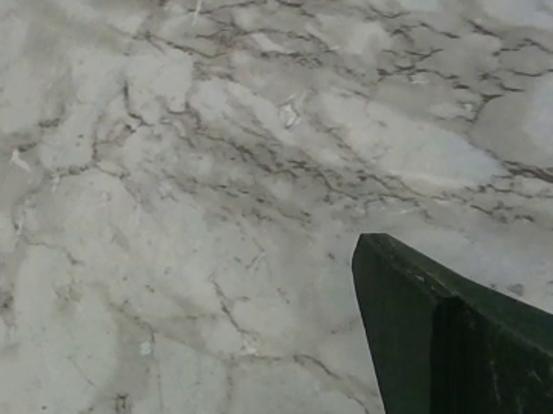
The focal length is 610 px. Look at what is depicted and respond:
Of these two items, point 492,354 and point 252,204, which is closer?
point 492,354

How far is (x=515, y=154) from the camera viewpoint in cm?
23.1

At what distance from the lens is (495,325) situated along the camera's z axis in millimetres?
92

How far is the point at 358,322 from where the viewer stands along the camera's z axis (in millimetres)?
243

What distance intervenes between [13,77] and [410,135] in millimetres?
226

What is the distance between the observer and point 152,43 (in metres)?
0.297

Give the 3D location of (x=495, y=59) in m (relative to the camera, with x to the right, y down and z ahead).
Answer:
(0.083, -0.057, 0.238)

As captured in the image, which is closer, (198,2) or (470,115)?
(470,115)

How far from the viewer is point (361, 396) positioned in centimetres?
23.8

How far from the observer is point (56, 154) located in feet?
1.015

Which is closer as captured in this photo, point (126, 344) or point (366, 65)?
point (366, 65)

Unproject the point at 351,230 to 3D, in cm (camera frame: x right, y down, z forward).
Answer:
(2.9, 0.9, 24.9)

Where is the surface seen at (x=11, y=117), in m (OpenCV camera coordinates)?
(-0.150, -0.051, 0.326)

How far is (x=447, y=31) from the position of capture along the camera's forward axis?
0.247 meters

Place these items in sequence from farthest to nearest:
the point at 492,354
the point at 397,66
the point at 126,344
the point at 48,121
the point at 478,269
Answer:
the point at 48,121
the point at 126,344
the point at 397,66
the point at 478,269
the point at 492,354

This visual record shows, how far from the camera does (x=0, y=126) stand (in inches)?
12.91

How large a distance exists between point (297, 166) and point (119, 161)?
9.3 cm

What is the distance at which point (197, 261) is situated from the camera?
271mm

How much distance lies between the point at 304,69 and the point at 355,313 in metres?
0.106

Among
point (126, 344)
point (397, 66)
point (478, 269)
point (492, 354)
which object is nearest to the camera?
point (492, 354)

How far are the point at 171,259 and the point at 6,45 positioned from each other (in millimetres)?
173

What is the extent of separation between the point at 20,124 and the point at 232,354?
0.176m

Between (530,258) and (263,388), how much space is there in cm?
11.3
